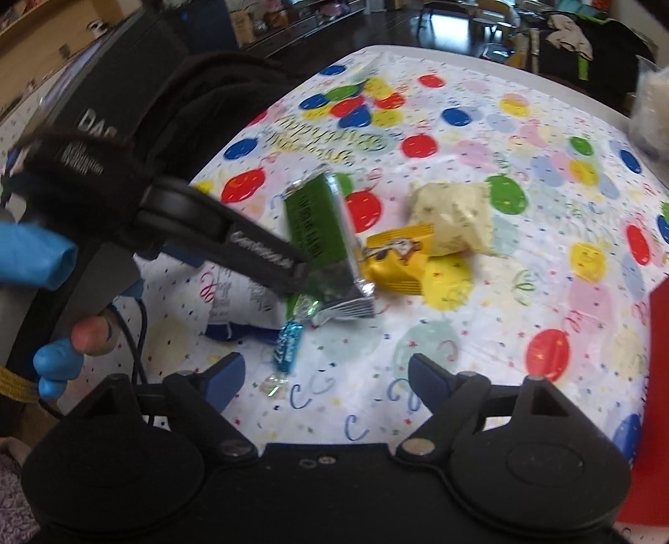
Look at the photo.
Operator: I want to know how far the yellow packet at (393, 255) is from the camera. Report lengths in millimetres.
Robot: around 197 millimeters
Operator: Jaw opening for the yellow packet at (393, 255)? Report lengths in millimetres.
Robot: around 45 millimeters
